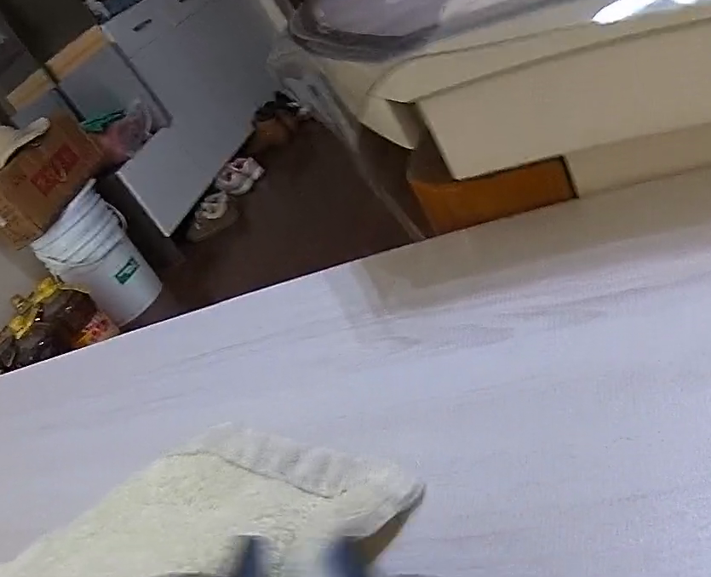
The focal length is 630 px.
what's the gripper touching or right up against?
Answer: a cream-colored cloth
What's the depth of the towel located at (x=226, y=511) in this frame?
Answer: approximately 0.181 meters
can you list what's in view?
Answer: there's a cream cloth on a pale tabletop, with white buckets, a cardboard box, bottles with yellow caps, some shoes and cabinets behind it.
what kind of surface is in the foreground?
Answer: a pale, light wood-look tabletop
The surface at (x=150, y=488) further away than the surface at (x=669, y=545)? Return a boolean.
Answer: true
